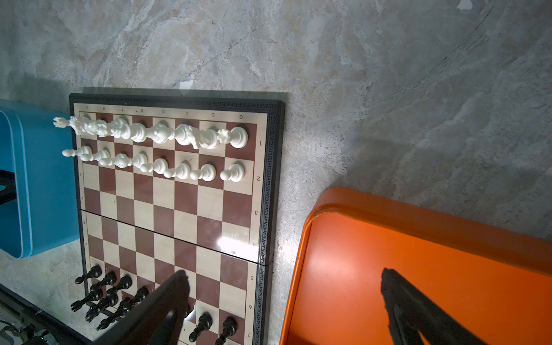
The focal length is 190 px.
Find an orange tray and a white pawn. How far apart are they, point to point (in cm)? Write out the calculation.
Orange tray: at (480, 267), depth: about 14.4 cm
White pawn: at (234, 173), depth: about 17.4 cm
Offset across the image: about 20.1 cm
Depth offset = 17.4 - 14.4 = 3.0 cm
Straight-line distance = sqrt(offset across the image^2 + depth offset^2) = sqrt(20.1^2 + 3.0^2) = 20.3 cm
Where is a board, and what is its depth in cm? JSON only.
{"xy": [159, 225], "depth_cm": 22.5}
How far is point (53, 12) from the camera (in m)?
0.264
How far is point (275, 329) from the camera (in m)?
0.211
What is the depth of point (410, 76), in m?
0.147
